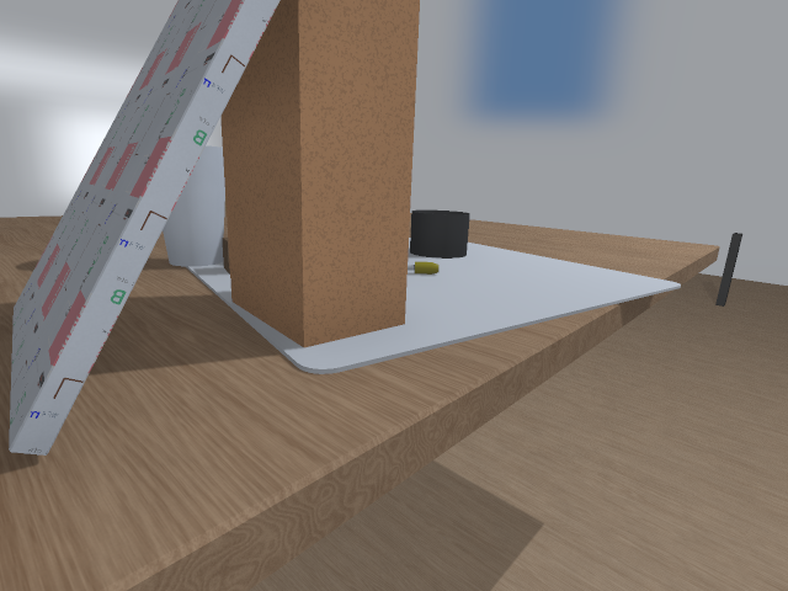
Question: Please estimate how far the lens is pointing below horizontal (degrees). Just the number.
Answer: 15

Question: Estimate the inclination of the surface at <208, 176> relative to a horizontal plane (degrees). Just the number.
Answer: 84

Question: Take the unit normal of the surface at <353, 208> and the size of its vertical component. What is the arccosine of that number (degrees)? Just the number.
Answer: 90

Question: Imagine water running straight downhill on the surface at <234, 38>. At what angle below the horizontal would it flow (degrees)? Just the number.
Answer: 90

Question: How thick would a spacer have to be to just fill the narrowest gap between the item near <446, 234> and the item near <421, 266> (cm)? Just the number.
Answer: 8.7

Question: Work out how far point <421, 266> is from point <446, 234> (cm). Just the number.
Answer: 10.5

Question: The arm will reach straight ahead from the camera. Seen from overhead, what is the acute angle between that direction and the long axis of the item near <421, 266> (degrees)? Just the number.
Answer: 89

